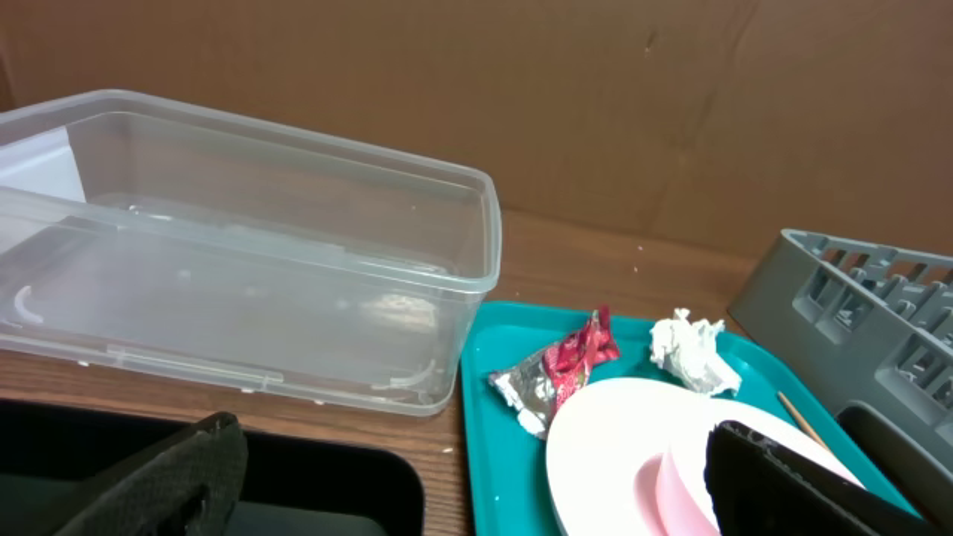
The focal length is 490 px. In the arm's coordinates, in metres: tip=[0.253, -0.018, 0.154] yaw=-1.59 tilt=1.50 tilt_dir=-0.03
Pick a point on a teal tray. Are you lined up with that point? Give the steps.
Teal tray: pixel (514, 326)
Spot straight below the gripper: below the picture
Offset right in the picture: about 0.071 m
Offset up in the picture: about 0.264 m
Picture right, in the arm's axes = (cos(yaw), sin(yaw)) = (cos(-1.59), sin(-1.59)) = (-0.019, -1.000)
Picture up, in the arm's axes = (-sin(yaw), cos(yaw)) = (1.000, -0.019)
Move = offset right * picture right + offset up * picture up = 0.071 * (-0.019, -1.000) + 0.264 * (1.000, -0.019) = (0.263, -0.076) m
Target = tip + move = (0.253, -0.018) + (0.263, -0.076) = (0.516, -0.094) m
Distance to move = sqrt(0.263^2 + (-0.076)^2) = 0.274 m
Lined up (within 0.02 m)? 0.274 >= 0.02, so no
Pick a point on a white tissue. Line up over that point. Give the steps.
White tissue: pixel (687, 356)
Spot straight below the gripper: below the picture
Offset right in the picture: about 0.196 m
Offset up in the picture: about 0.221 m
Picture right, in the arm's axes = (cos(yaw), sin(yaw)) = (cos(-1.59), sin(-1.59)) = (-0.019, -1.000)
Picture up, in the arm's axes = (-sin(yaw), cos(yaw)) = (1.000, -0.019)
Move = offset right * picture right + offset up * picture up = 0.196 * (-0.019, -1.000) + 0.221 * (1.000, -0.019) = (0.217, -0.200) m
Target = tip + move = (0.253, -0.018) + (0.217, -0.200) = (0.470, -0.218) m
Distance to move = sqrt(0.217^2 + (-0.200)^2) = 0.295 m
Lined up already (within 0.02 m)? 0.295 >= 0.02, so no
